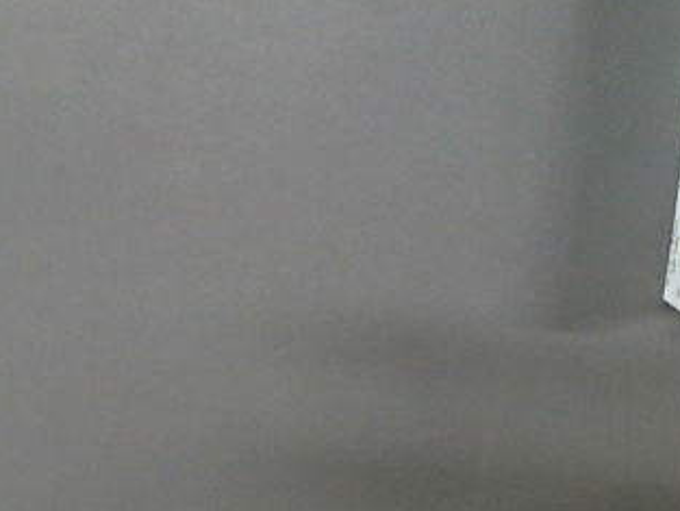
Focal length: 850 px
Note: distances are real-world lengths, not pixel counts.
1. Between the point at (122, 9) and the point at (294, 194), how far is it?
approximately 6.0 in
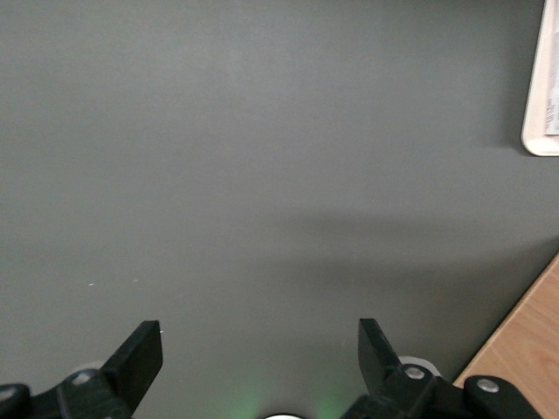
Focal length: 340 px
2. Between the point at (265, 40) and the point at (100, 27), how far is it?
approximately 9.7 in
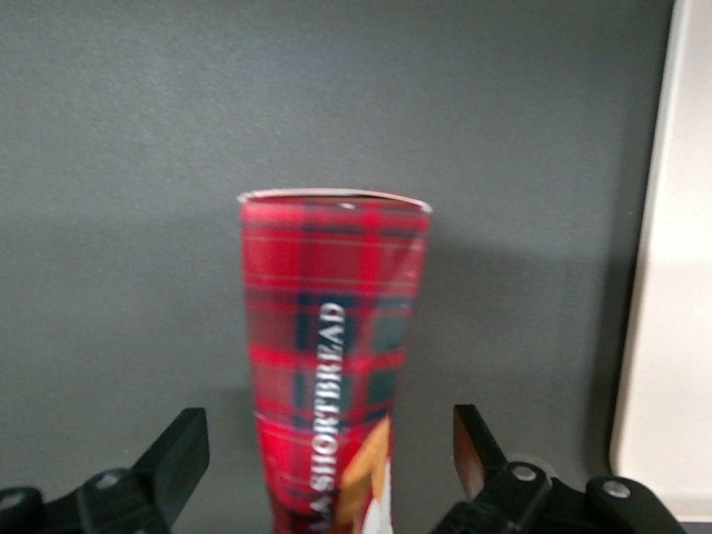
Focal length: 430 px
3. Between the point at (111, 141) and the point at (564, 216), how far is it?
approximately 8.0 in
